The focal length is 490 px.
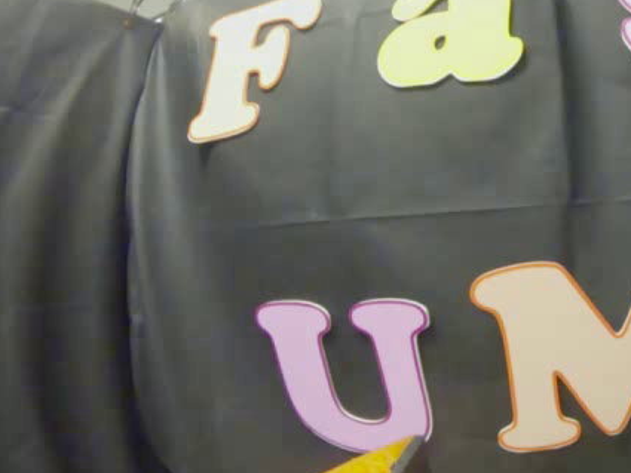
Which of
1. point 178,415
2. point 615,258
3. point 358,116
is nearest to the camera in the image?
point 615,258

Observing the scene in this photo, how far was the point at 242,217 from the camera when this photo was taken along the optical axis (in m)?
0.822

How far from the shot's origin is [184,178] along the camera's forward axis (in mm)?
906

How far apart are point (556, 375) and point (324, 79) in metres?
0.623

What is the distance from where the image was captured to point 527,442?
56.4 cm

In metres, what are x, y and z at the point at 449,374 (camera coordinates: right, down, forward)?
(0.172, 0.217, 0.626)

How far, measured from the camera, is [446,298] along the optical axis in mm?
631

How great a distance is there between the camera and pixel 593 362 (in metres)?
0.522

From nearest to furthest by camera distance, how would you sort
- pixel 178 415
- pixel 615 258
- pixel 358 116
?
1. pixel 615 258
2. pixel 358 116
3. pixel 178 415

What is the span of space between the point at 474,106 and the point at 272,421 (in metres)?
0.659

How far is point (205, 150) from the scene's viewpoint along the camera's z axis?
2.902 feet

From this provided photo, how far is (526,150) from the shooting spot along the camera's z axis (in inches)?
23.32

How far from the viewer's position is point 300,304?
75.2 centimetres

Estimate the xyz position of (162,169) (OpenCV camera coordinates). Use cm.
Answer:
(-32.3, -14.5, 94.4)

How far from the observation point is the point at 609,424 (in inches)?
20.02

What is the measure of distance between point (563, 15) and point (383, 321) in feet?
1.902

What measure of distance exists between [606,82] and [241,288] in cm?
67.0

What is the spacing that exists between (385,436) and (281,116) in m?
0.596

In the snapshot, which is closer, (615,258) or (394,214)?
(615,258)

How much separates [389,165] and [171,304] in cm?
51.5

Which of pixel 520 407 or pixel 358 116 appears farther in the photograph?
pixel 358 116

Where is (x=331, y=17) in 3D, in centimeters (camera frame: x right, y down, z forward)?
(-1.2, -42.9, 78.3)

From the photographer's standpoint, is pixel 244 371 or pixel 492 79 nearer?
pixel 492 79
